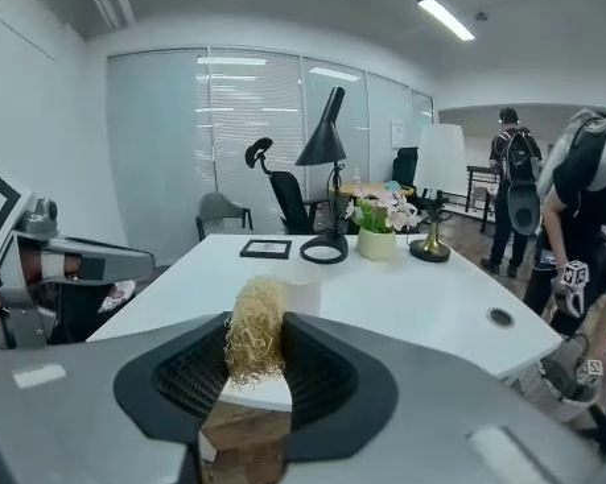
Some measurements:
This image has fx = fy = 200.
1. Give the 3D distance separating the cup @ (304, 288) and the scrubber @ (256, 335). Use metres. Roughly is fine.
They're about 0.2m apart.
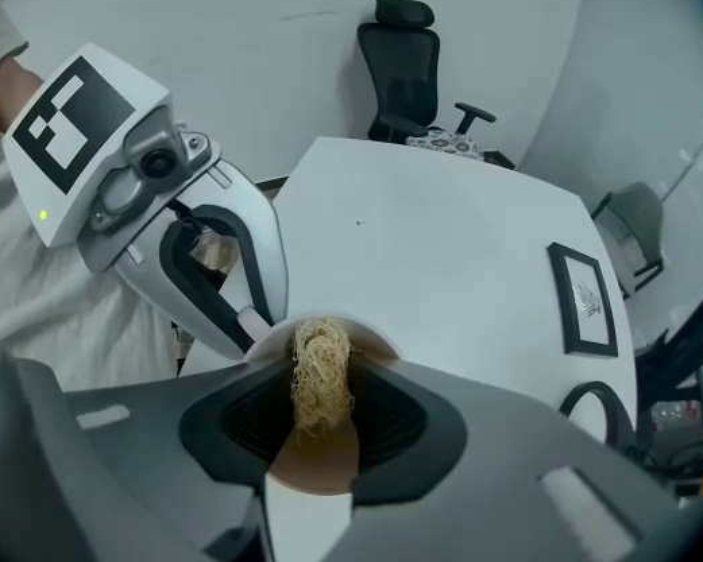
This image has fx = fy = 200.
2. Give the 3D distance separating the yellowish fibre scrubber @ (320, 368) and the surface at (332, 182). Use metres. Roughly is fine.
They're about 0.3m apart.
